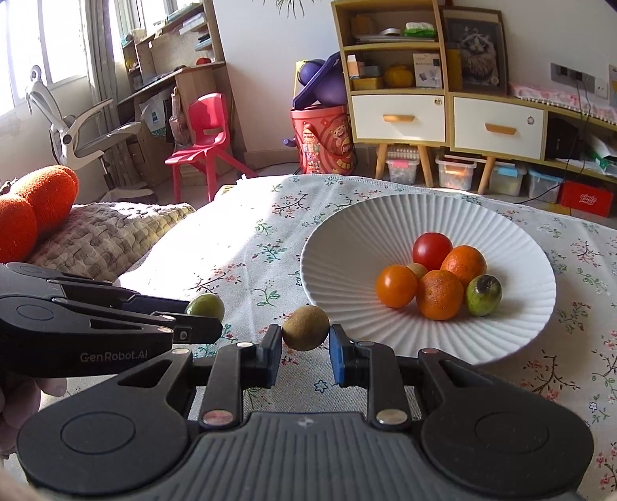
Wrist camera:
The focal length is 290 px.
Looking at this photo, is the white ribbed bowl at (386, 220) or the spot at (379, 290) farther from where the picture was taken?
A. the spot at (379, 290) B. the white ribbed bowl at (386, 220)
B. the white ribbed bowl at (386, 220)
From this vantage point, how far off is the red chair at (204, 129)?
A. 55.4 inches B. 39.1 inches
A. 55.4 inches
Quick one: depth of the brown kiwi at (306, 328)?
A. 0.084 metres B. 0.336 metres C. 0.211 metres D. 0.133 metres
D. 0.133 metres
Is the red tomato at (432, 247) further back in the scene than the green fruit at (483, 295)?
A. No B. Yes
B. Yes
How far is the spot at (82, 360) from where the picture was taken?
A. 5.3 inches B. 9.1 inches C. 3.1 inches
C. 3.1 inches
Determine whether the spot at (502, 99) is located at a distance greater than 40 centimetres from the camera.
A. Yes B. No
A. Yes
